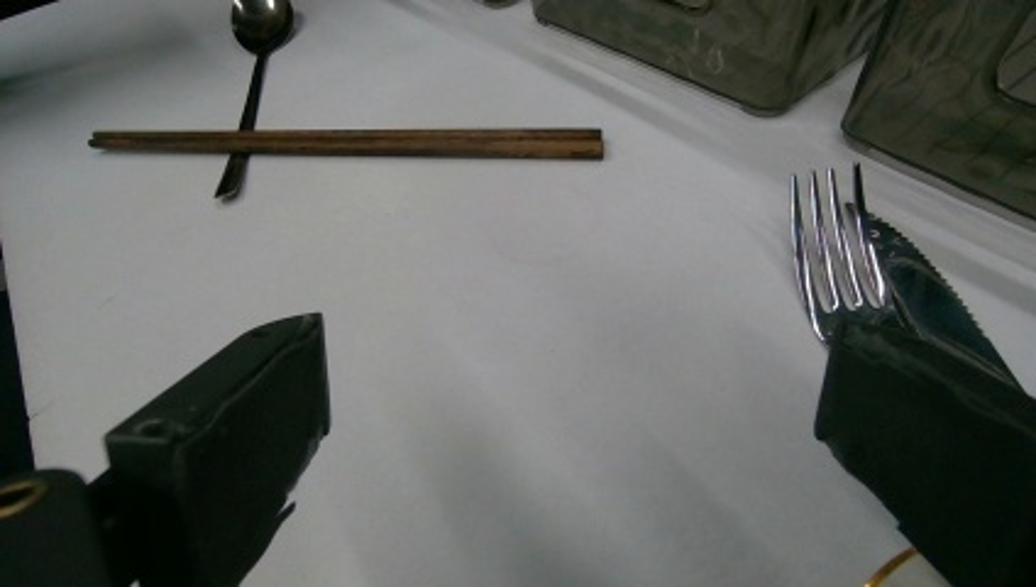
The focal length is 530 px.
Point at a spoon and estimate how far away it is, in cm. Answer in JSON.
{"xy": [260, 37], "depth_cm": 30.6}
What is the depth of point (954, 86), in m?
0.153
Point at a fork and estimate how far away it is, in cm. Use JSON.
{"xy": [839, 277], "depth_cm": 15.4}
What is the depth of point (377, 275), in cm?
18.4
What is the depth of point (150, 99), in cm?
29.4
